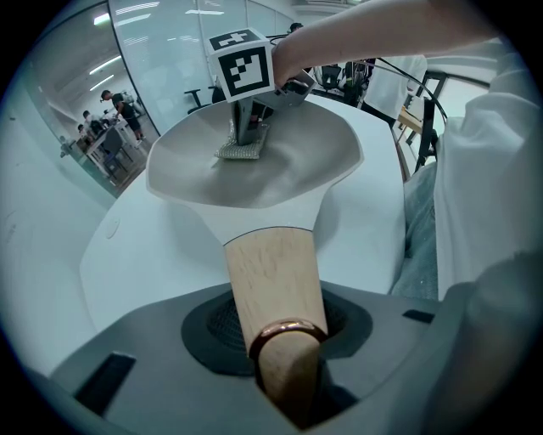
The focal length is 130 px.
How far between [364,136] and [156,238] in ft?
1.956

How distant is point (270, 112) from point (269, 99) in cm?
9.9

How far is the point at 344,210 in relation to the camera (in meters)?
0.199

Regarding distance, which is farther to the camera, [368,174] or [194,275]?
[368,174]

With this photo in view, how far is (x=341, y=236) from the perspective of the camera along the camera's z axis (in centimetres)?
17.8

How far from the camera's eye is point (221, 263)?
0.156 m

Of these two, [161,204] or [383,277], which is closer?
[383,277]

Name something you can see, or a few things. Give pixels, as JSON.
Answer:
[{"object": "wooden handle", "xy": [270, 273]}]

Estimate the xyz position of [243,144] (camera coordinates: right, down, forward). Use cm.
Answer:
(-6.1, -14.8, 23.9)

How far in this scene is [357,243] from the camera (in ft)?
0.564

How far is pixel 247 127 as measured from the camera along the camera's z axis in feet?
0.627

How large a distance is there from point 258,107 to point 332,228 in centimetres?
21.9

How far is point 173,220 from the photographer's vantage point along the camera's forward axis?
7.30 inches

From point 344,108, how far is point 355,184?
1.778 ft

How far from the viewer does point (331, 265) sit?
0.158m

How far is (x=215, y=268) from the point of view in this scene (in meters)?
0.152

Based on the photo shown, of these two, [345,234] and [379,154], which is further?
[379,154]

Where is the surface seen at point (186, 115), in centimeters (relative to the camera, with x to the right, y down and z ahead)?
(-132.9, -153.7, 141.5)
